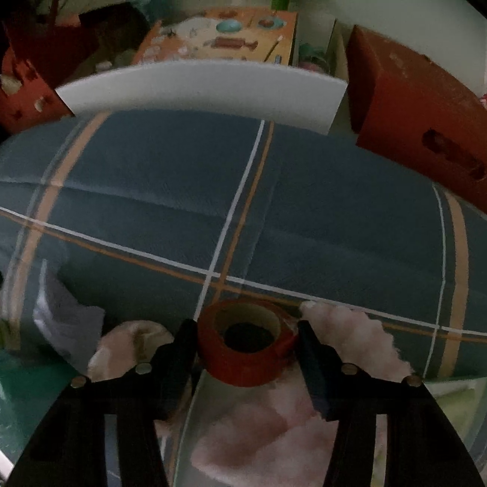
[request] I want to know how far the crumpled pale pink cloth near (127, 341) is from the fluffy pink cloth near (352, 337). Answer in a sentence.
[reply] The Euclidean distance from the crumpled pale pink cloth near (127, 341) to the fluffy pink cloth near (352, 337) measures 12.4 centimetres.
[request] How wide does the red tape roll near (239, 360) measure? Answer in a sentence.
[reply] A grasp on the red tape roll near (239, 360) requires a jaw opening of about 4.7 centimetres.
[request] Depth-wise, which is further back, the crumpled pale pink cloth near (127, 341) or the red tape roll near (239, 360)? Answer in a sentence.
[reply] Between the crumpled pale pink cloth near (127, 341) and the red tape roll near (239, 360), the object deeper in the scene is the crumpled pale pink cloth.
[request] Depth estimate for the lilac cloth near (63, 318), please. Answer in a sentence.
[reply] Relative to the camera, the lilac cloth near (63, 318) sits at a depth of 12.6 centimetres.
[request] Estimate how far the red tape roll near (239, 360) lies from the lilac cloth near (63, 318) in the physical scene. Answer in a sentence.
[reply] Measured point to point, the lilac cloth near (63, 318) and the red tape roll near (239, 360) are 13.3 centimetres apart.
